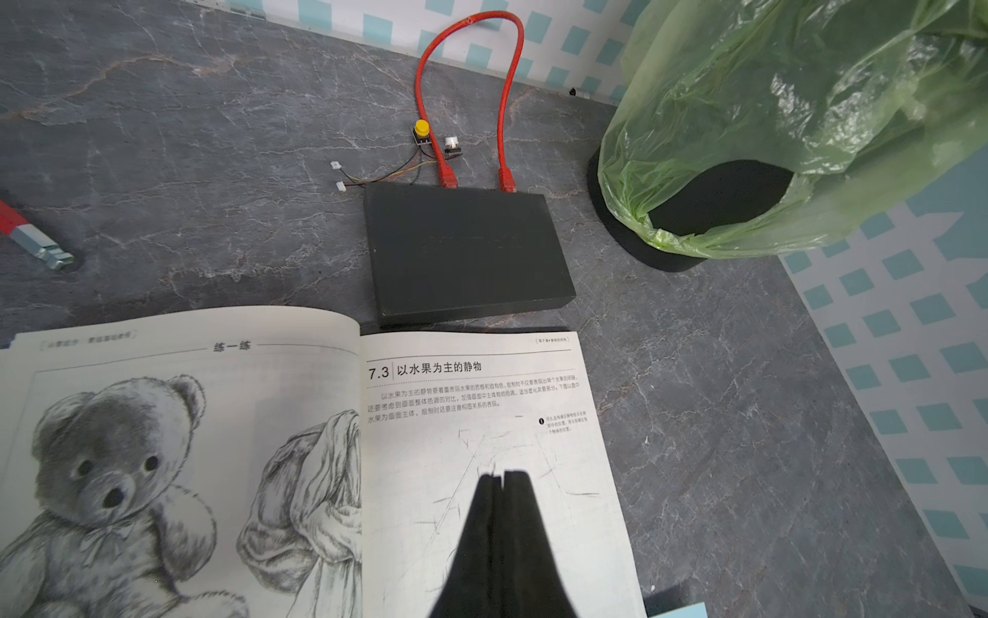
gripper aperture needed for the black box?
Around 104 mm across.
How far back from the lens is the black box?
Estimated at 270 mm.
